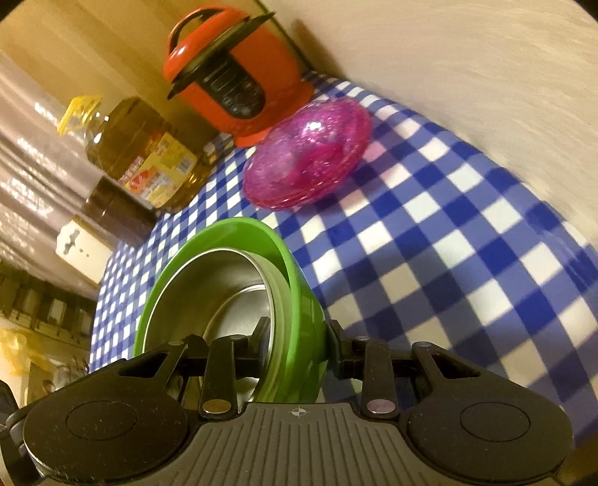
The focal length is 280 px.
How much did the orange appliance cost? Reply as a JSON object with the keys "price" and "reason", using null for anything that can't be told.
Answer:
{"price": null, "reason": "The photo doesn't show what it cost."}
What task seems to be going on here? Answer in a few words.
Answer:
Handling or stacking bowls
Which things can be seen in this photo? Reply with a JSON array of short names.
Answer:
["green bowl", "metal bowl", "pink translucent dish", "orange appliance", "bottle with yellow handle", "checked tablecloth", "curtain", "black gripper"]
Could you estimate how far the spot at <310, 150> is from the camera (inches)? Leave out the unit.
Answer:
14.8
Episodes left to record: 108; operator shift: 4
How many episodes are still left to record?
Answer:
There are 108 episodes left to record.
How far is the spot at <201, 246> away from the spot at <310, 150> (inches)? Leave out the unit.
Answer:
10.3
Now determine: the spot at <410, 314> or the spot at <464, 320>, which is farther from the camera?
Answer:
spot at <410, 314>
